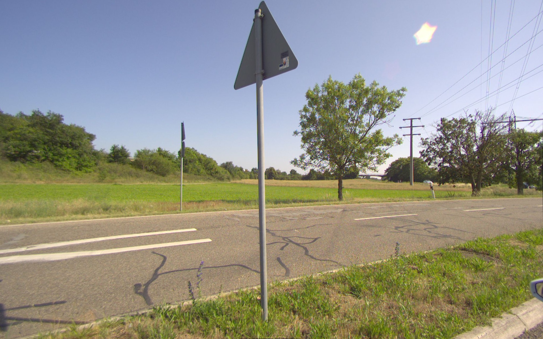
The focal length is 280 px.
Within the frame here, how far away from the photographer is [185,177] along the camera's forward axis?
205 ft

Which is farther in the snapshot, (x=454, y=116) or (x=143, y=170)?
(x=143, y=170)

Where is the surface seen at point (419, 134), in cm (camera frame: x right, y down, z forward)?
(1353, -328, 2586)

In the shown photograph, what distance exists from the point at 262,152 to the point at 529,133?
30.2 meters

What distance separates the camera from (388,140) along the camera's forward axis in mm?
16515

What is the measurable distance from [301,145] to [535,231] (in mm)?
13342

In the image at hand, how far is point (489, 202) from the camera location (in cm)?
1351

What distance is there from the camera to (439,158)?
23.5m

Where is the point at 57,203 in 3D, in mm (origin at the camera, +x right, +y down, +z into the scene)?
(-7998, 1135, 10325)

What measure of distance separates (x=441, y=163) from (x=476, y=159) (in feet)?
9.60

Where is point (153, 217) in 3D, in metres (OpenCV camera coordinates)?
(-3.64, 1.33, 8.42)

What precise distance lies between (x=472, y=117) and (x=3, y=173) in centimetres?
5197

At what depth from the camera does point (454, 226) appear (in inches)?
302

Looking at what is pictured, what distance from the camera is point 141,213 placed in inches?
355

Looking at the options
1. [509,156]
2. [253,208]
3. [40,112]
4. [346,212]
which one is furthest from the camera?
[40,112]

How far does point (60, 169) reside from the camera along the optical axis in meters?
41.3

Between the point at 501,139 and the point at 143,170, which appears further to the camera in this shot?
the point at 143,170

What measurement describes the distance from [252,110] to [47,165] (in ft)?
164

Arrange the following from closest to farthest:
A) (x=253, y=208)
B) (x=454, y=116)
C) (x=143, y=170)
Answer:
(x=253, y=208) < (x=454, y=116) < (x=143, y=170)

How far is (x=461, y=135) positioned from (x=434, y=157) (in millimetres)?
2653

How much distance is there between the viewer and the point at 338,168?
15745 mm

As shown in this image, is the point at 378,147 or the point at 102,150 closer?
the point at 378,147

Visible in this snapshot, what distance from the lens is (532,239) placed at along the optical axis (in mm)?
5626
